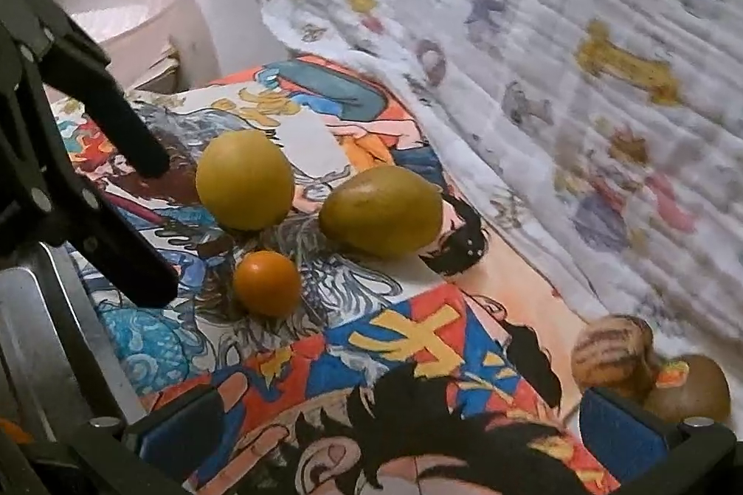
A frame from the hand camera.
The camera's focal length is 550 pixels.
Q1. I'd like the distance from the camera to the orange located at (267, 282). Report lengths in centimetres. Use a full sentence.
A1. Measured from the camera, the orange located at (267, 282) is 26.8cm away.

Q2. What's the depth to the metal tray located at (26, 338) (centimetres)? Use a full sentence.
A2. In this image, the depth of the metal tray located at (26, 338) is roughly 22.5cm.

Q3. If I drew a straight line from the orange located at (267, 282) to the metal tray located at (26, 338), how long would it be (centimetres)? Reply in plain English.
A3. Straight-line distance, the orange located at (267, 282) to the metal tray located at (26, 338): 13.0cm.

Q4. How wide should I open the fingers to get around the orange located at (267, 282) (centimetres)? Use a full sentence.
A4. From the image, the width of the orange located at (267, 282) is estimated at 3.6cm.

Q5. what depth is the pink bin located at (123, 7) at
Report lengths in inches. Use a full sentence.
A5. In camera coordinates, the pink bin located at (123, 7) has a depth of 39.1in.

